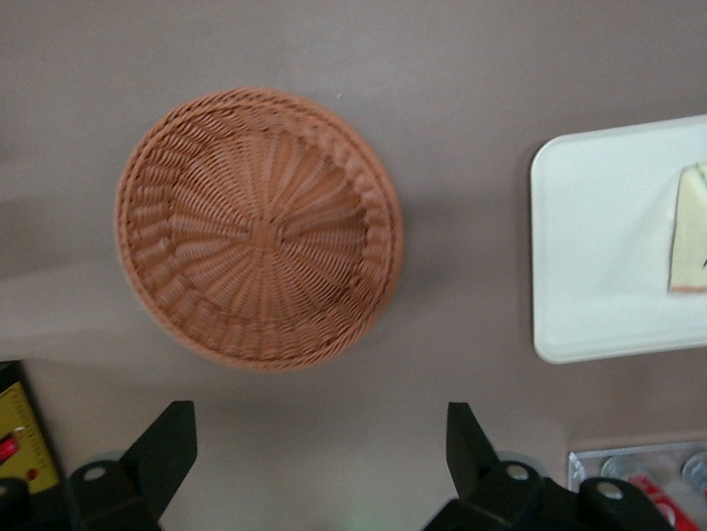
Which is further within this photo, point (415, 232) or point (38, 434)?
point (38, 434)

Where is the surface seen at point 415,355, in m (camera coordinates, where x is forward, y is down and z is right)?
(0.531, 0.104, 0.074)

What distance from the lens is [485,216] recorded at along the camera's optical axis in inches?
18.77

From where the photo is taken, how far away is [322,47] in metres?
0.427

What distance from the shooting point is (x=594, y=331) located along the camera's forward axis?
517mm

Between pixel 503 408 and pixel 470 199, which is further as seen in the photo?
pixel 503 408

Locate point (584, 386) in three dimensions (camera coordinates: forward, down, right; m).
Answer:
(0.542, 0.147, 0.291)

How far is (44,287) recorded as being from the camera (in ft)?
1.674

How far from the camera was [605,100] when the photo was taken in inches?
17.27

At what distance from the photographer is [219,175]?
45.4 centimetres

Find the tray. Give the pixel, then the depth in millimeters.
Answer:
(602, 242), 483 millimeters

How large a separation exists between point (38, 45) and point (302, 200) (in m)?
0.304

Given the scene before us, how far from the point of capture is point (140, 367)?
0.542 m

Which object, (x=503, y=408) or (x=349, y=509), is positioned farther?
(x=349, y=509)

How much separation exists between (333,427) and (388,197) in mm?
323

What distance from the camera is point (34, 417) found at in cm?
55.4

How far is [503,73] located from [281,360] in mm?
383

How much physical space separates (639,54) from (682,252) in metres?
0.222
